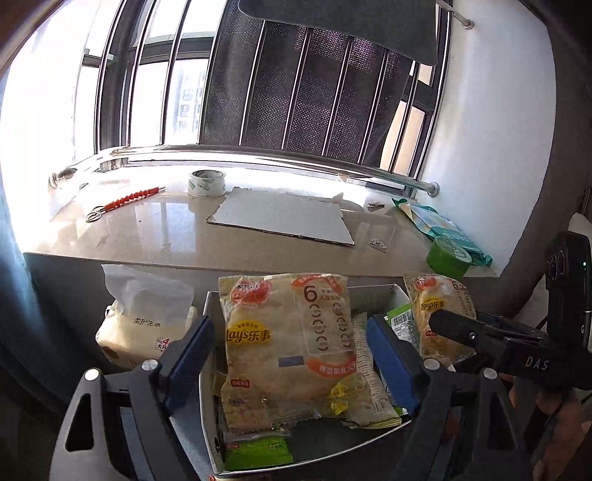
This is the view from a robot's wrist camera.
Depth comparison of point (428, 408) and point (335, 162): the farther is point (335, 162).
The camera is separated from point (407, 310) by 28.3 cm.
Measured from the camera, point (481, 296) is 48.0 cm away.
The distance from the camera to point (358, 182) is 75.4 cm.
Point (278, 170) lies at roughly 70.7 cm from the camera.
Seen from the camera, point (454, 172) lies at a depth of 64.1 cm.
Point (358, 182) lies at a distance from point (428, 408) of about 79.4 cm.
